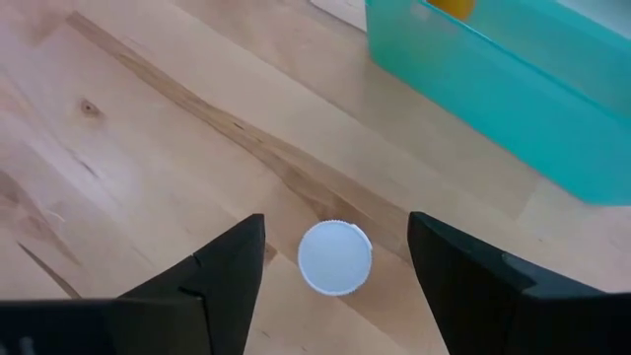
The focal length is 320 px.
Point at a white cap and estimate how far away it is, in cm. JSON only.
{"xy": [336, 248], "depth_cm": 11.3}
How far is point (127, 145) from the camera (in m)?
0.195
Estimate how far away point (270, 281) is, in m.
0.169
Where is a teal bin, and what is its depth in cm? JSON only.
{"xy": [525, 69], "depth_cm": 12.4}
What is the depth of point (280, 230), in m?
0.176
